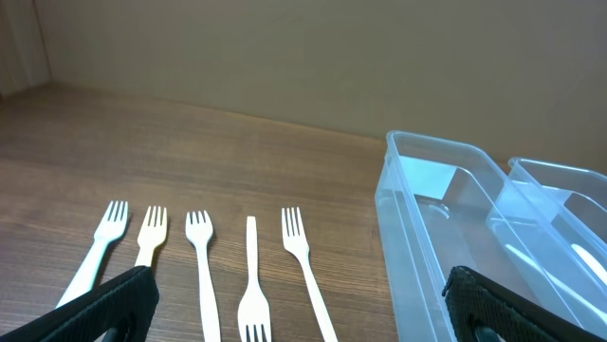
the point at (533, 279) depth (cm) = 33.5
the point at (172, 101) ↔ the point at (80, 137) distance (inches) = 7.9
